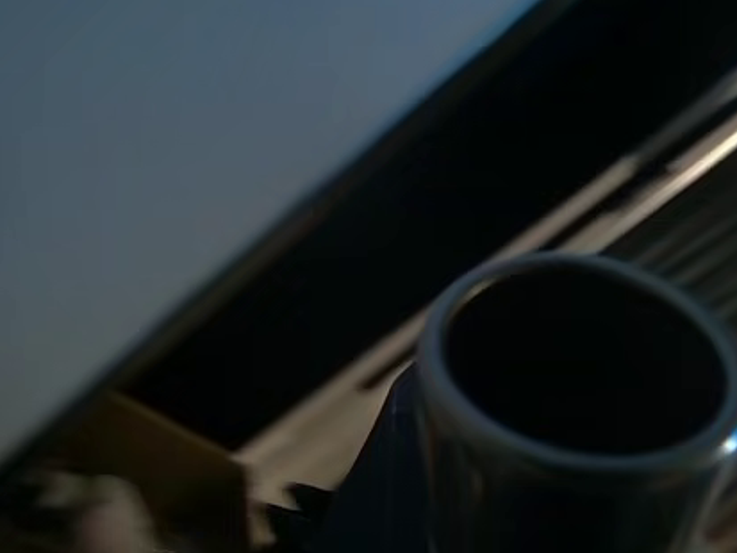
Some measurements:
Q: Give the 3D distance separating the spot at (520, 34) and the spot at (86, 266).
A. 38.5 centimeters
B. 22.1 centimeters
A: B
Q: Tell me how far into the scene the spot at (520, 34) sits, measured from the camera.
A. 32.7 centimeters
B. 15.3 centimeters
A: A
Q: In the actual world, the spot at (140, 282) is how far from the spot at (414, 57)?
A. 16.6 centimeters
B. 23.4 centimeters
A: A
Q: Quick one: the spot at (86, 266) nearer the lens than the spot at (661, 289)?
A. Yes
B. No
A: B
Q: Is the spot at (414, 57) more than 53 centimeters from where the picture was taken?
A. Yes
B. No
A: B
